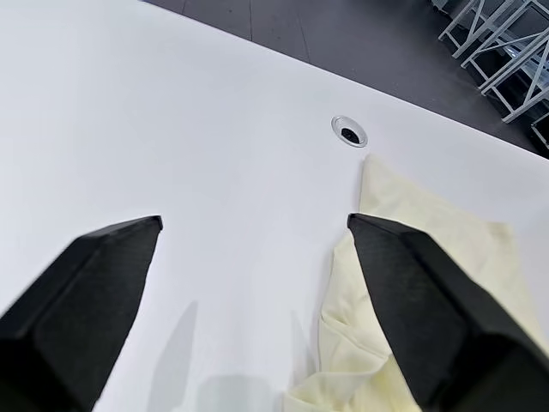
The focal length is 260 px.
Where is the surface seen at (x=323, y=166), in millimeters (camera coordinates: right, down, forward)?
(61, -64, 320)

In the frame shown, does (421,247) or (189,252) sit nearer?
(421,247)

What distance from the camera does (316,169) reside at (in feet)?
1.02

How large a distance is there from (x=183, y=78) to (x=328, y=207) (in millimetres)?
227

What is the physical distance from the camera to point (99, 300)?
0.211 ft

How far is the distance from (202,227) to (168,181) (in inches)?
2.07

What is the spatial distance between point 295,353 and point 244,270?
0.07 meters

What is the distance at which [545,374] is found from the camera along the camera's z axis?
0.04 metres

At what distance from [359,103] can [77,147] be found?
401 mm

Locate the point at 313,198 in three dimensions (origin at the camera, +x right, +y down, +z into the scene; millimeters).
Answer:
(43, -22, 285)

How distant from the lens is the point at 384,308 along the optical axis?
0.07m

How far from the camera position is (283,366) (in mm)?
184

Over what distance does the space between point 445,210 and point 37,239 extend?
44.7 centimetres

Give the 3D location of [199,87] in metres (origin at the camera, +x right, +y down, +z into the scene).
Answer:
(-0.088, -0.154, 0.307)

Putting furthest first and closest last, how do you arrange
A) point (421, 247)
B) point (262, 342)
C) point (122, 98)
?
1. point (122, 98)
2. point (262, 342)
3. point (421, 247)

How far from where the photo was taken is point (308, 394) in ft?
0.59

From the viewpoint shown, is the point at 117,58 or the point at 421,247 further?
the point at 117,58

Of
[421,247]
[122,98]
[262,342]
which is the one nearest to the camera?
[421,247]

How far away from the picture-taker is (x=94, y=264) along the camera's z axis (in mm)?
62

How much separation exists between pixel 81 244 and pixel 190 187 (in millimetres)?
172

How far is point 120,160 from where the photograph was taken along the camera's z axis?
0.730 ft

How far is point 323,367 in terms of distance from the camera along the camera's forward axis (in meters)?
0.20

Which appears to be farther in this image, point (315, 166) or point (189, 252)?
point (315, 166)
